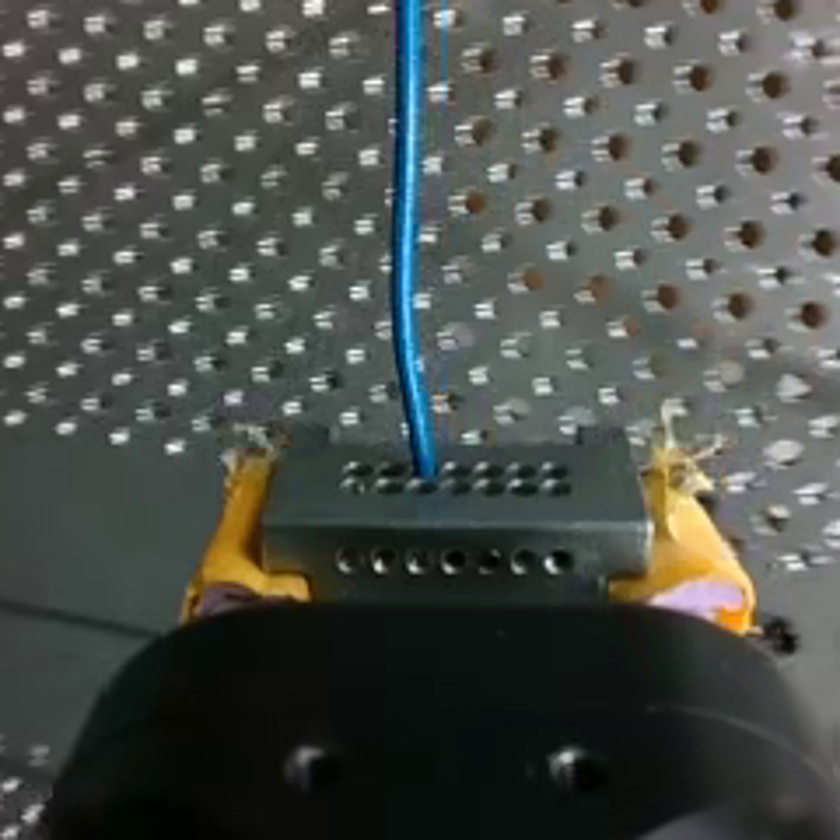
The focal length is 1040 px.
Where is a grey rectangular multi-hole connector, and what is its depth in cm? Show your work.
Position in the image: (519, 530)
Opposite edges: (264, 516), (645, 516)
Span in pixels = 645 - 264 = 381 px
Real span ≈ 4.3 cm
Depth = focal length * real span / span in pixels = 1040 * 4.3 / 381 = 11.7 cm
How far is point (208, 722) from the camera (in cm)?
7.5
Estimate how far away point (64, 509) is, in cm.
36.4
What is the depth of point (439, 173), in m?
0.310
